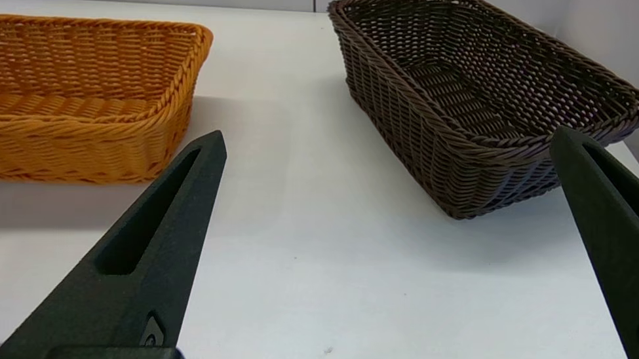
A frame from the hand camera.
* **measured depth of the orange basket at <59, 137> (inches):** 13
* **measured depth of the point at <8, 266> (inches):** 13
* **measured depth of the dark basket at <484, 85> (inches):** 20
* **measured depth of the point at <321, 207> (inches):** 15
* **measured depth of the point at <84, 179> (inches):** 15
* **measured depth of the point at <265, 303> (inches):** 12
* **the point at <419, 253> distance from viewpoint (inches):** 13
